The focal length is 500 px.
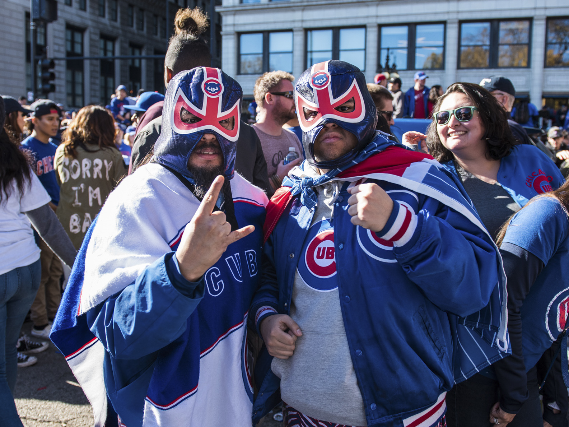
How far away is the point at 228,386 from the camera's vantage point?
175 cm

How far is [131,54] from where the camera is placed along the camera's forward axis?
127 feet

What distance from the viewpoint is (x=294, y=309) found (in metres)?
1.80

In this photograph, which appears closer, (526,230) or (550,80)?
(526,230)

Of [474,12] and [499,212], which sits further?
[474,12]

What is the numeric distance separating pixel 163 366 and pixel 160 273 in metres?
0.38

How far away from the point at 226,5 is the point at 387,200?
1073 inches

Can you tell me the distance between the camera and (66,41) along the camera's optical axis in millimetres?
32108

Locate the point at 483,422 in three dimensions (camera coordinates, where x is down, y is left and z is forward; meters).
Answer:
(0.86, -0.81, 2.01)

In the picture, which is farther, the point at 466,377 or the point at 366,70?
the point at 366,70

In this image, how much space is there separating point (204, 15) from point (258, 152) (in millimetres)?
972

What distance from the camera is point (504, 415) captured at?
1946 millimetres

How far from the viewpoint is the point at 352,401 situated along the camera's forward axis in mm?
1653

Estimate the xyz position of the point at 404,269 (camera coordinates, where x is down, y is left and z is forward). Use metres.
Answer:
(0.18, -0.38, 1.55)

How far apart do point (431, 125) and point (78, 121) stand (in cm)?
337

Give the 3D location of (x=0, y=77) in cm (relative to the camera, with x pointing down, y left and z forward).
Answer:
(-736, 1529, 2773)

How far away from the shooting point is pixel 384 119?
3.18m

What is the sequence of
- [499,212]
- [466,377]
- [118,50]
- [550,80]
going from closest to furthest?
[466,377]
[499,212]
[550,80]
[118,50]

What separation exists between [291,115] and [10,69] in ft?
96.1

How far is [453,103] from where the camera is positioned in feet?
8.43

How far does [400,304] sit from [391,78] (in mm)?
9525

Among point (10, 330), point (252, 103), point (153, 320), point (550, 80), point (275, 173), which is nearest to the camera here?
point (153, 320)

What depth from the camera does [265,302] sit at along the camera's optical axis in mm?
1820
